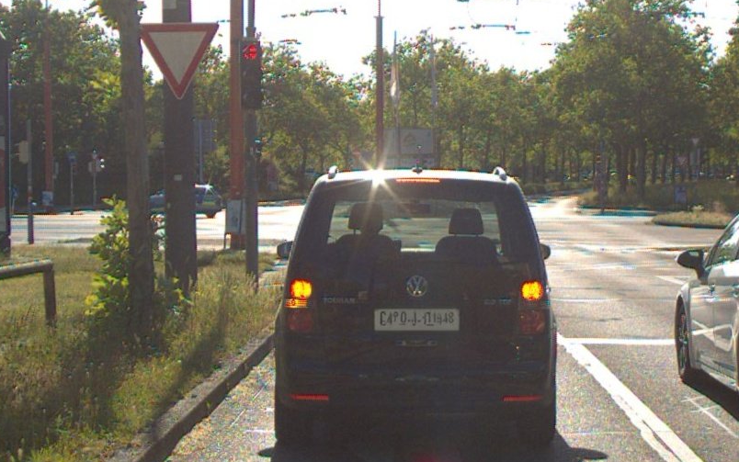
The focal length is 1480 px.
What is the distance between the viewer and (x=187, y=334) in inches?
526

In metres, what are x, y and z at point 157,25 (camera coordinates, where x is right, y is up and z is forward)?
(-2.13, 1.98, 15.01)

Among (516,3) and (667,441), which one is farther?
(516,3)

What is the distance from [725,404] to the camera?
1065cm

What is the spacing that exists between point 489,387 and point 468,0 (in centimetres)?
2314

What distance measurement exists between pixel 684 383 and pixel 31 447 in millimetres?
5835

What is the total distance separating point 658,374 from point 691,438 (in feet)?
11.4

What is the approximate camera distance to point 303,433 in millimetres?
9011

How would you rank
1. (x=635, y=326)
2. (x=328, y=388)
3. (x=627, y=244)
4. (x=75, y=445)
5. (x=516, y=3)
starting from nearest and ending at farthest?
(x=75, y=445)
(x=328, y=388)
(x=635, y=326)
(x=516, y=3)
(x=627, y=244)

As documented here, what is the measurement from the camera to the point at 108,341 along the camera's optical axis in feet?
36.2

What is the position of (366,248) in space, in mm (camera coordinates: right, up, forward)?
(-23, -115, 10218)

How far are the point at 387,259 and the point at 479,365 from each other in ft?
6.11

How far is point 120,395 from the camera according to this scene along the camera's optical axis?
31.0 ft

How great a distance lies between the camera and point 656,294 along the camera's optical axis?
22445mm

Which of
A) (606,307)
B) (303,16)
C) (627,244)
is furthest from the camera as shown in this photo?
(627,244)

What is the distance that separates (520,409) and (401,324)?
2.79 feet

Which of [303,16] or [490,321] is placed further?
[303,16]

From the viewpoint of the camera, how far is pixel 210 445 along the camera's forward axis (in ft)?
29.8

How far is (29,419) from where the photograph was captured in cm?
881

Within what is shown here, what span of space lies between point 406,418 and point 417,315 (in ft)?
2.22

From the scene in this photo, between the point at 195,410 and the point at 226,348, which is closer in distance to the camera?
the point at 195,410

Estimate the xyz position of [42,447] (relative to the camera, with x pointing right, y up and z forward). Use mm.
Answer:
(-1705, -1078, 7878)

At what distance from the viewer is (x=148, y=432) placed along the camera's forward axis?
8649mm
